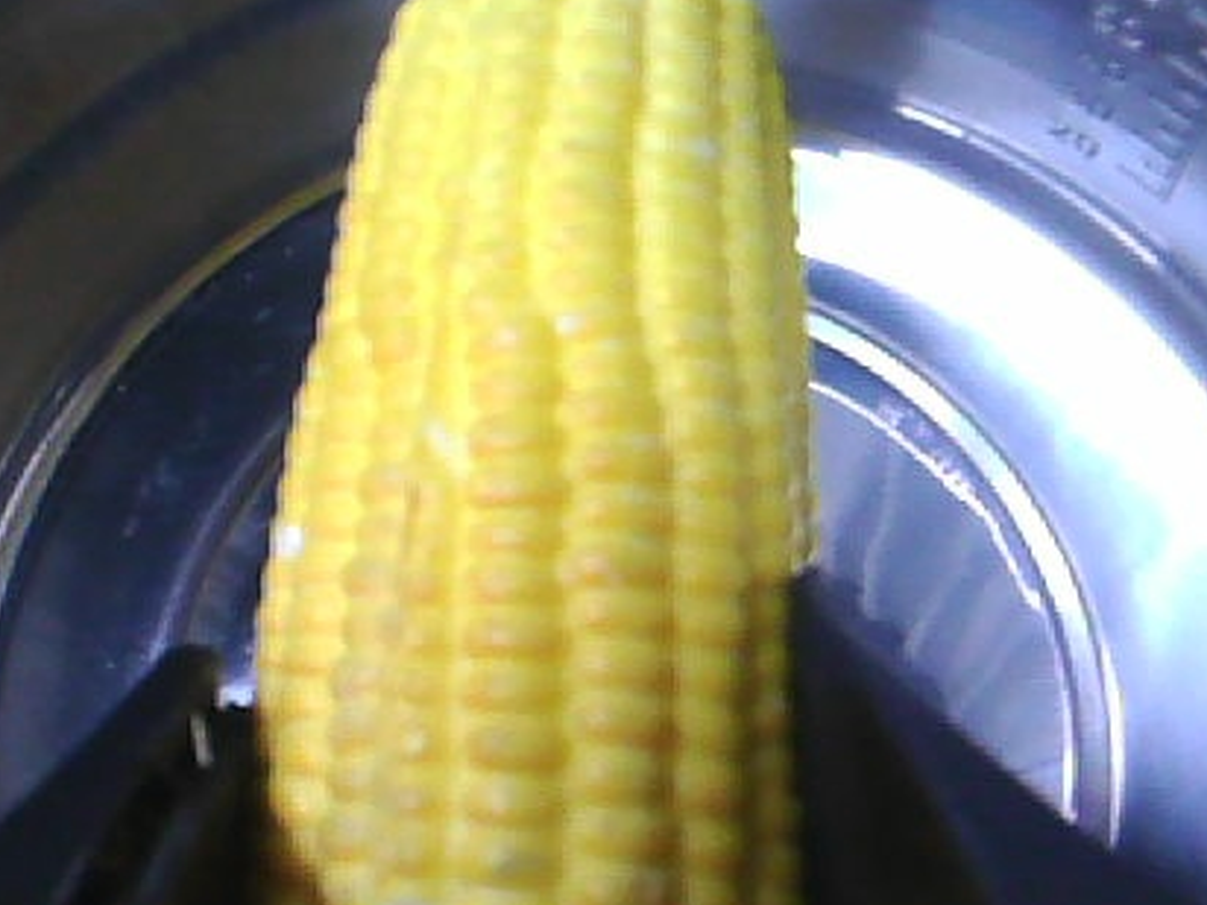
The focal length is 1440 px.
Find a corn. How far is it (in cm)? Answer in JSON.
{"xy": [540, 540], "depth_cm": 9.3}
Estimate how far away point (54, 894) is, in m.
0.074
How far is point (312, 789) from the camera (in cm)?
9.1
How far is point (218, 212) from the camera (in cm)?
20.6
